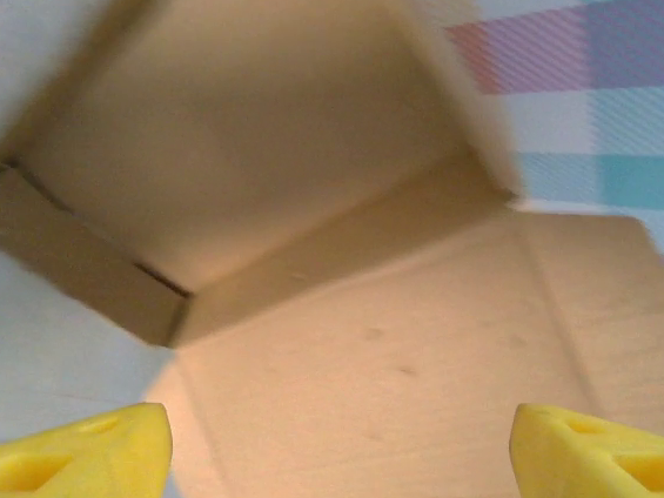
The paper box at (380, 359) — depth? (in m)
~0.286 meters

How much farther away does the surface at (76, 345) sit than the surface at (4, 18)? (in m)
~0.066 meters

Depth of the surface at (328, 258) from the viewer? (in m)
~0.306 meters

How far is the surface at (328, 258) to the surface at (76, 345)? (in m)
~0.221 meters

